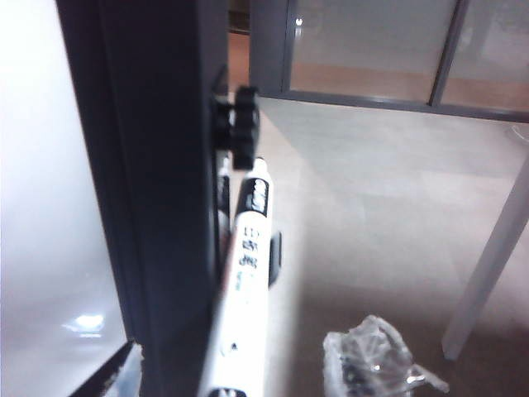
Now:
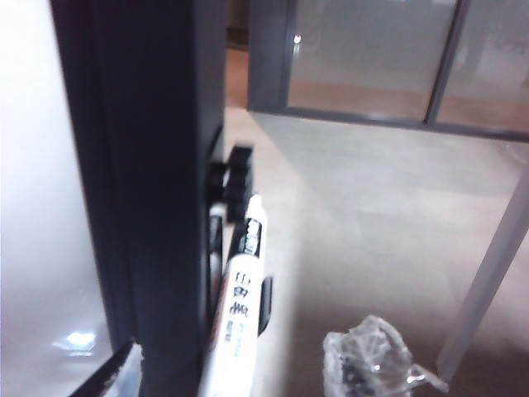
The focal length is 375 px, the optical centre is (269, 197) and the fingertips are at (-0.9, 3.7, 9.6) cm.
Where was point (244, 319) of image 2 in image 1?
[254, 270]
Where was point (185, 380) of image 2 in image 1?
[195, 333]
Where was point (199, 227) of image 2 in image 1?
[206, 172]
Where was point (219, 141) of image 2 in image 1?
[223, 79]
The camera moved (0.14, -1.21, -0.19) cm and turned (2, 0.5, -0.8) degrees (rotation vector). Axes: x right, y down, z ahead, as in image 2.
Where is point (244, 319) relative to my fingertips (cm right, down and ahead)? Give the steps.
Match in image 1: (254, 270)
Lens distortion: small
Corrected for the turn = (254, 270) rotated by (-2, -0.5, 0.8) degrees = (249, 283)
Shift in y = 283 − 319 = -36 px
Pixels from centre = 283 − 197 = 86 px
Depth = (focal length × move down − pixels from centre × move ahead) ÷ shift = (375 × (-1.21) − 86 × (-0.19)) ÷ (-36) = (-453.75 − (-16.34)) ÷ (-36) = -437.41 ÷ (-36) = 12.2 cm
Right of the camera = (x − centre x) × depth ÷ focal length = (244 − 269) × 12.2 ÷ 375 = -0.8 cm
Down from the camera = (y − centre y) × depth ÷ focal length = (319 − 197) × 12.2 ÷ 375 = 4.0 cm
From the fingertips = (right, down, depth) − fingertips = (-0.8, 4.0, 12.2) − (-0.9, 3.7, 9.6) = (0.1, 0.3, 2.6) cm
If I closed now, would that point be between the fingertips? no
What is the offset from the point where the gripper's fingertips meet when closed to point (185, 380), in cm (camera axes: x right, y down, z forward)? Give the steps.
Match in image 1: (195, 333)
Lens distortion: small
Corrected for the turn = (195, 333) rotated by (-2, -0.5, 0.8) degrees = (189, 347)
Shift in y = 347 − 380 = -33 px
Pixels from centre = 347 − 197 = 150 px
Depth = (focal length × move down − pixels from centre × move ahead) ÷ shift = (375 × (-1.21) − 150 × (-0.19)) ÷ (-33) = (-453.75 − (-28.5)) ÷ (-33) = -425.25 ÷ (-33) = 12.9 cm
Right of the camera = (x − centre x) × depth ÷ focal length = (185 − 269) × 12.9 ÷ 375 = -2.9 cm
Down from the camera = (y − centre y) × depth ÷ focal length = (380 − 197) × 12.9 ÷ 375 = 6.3 cm
From the fingertips = (right, down, depth) − fingertips = (-2.9, 6.3, 12.9) − (-0.9, 3.7, 9.6) = (-2.0, 2.6, 3.3) cm
If I closed now, would that point be between the fingertips? no
